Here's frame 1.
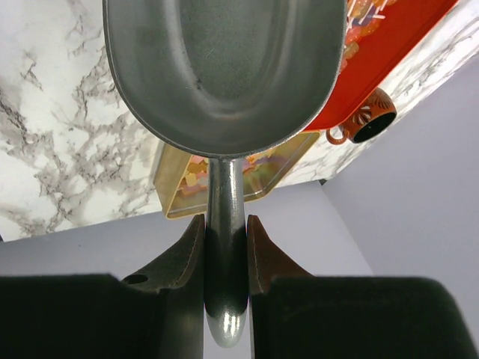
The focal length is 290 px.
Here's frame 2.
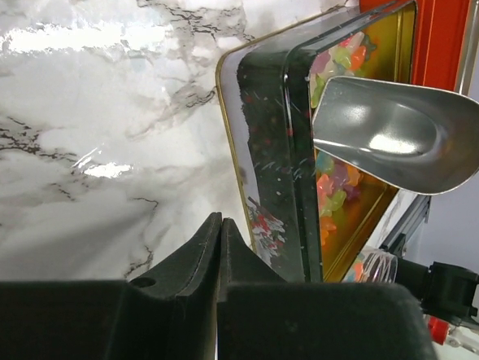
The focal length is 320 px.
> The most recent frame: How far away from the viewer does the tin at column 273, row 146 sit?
171 mm
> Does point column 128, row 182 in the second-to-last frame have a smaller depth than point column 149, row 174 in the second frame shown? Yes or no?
no
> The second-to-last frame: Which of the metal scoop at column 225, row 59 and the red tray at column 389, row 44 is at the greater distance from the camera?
the red tray
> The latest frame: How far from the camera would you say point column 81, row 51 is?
117 mm
